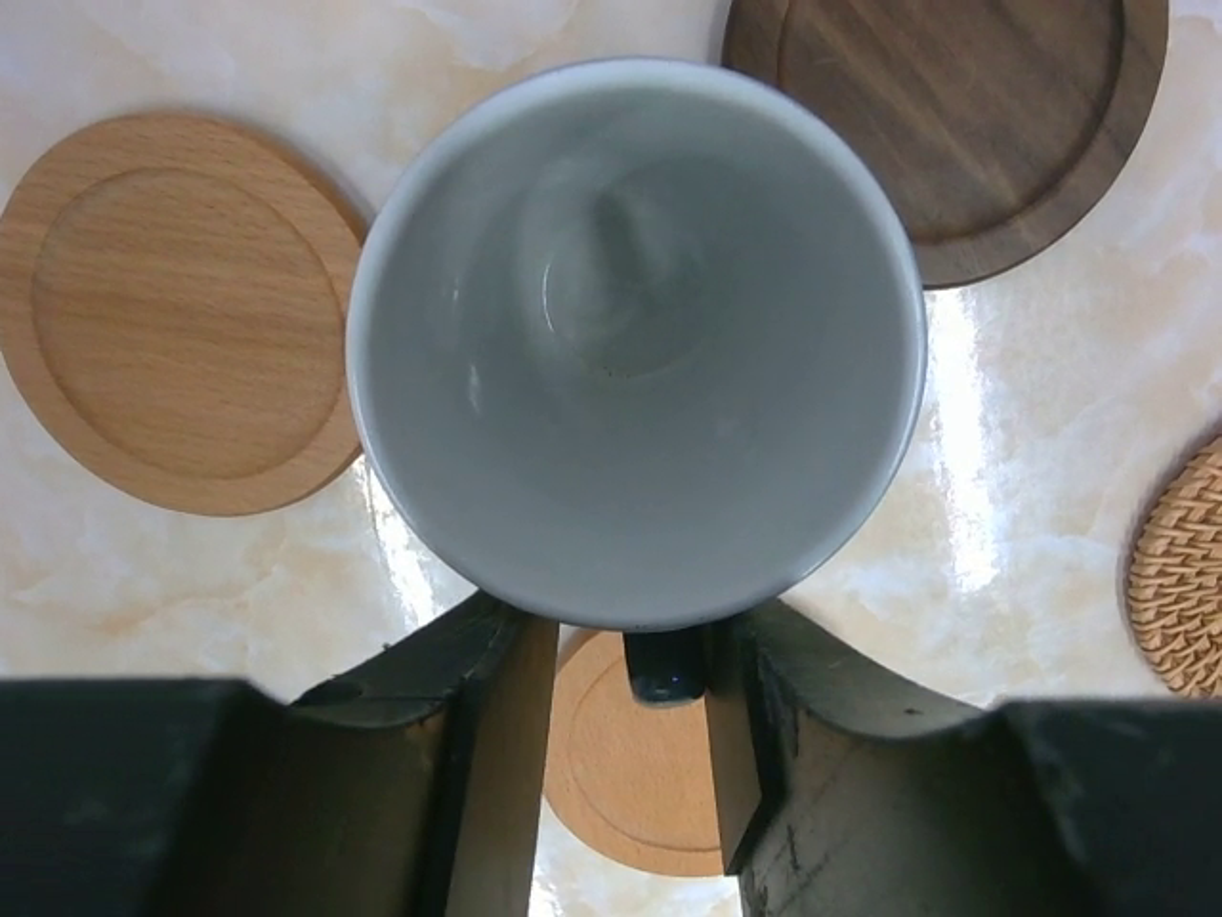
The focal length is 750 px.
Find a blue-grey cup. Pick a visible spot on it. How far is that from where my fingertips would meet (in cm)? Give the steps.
Where the fingertips would meet: pixel (625, 556), depth ≈ 14.9 cm
Blue-grey cup: pixel (642, 344), depth ≈ 15.3 cm
Ahead = object depth − fingertip depth = 15.3 − 14.9 = 0.4 cm
Right of the fingertips ≈ 0.3 cm
Down from the fingertips ≈ -4.3 cm
Total distance = √(ahead² + right² + down²) = √(0.4² + 0.3² + (-4.3)²) = 4.3 cm
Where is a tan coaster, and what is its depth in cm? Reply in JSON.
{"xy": [642, 795], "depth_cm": 20.5}
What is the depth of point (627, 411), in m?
0.139
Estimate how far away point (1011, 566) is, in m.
0.191
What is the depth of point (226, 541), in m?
0.189
